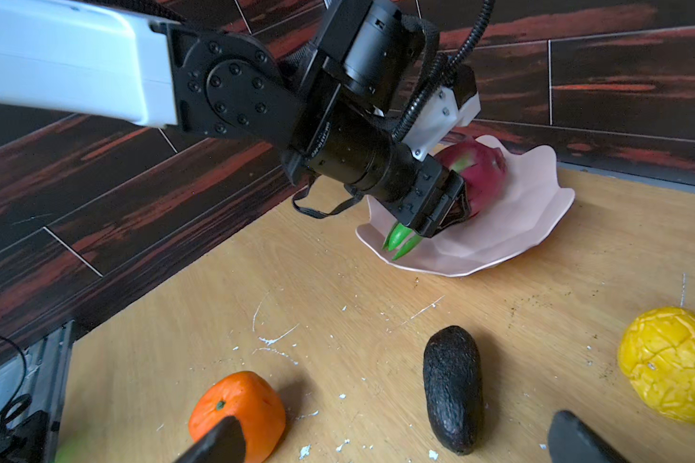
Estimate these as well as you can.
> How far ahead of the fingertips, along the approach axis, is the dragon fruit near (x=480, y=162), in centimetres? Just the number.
30.6
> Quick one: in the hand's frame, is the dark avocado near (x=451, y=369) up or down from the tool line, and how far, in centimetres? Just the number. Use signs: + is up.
-10.1
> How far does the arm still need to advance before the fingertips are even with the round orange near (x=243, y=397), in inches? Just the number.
5.0
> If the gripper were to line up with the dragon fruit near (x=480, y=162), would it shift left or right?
right
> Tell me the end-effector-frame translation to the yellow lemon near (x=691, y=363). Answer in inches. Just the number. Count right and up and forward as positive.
[+7.4, -2.3, +3.4]
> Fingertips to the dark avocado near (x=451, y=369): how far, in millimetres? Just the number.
165
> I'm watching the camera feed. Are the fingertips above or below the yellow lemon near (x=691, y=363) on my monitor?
below
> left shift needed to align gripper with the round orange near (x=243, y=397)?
yes
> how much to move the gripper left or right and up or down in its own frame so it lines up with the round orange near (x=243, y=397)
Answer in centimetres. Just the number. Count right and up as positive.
[-12.5, -14.0]
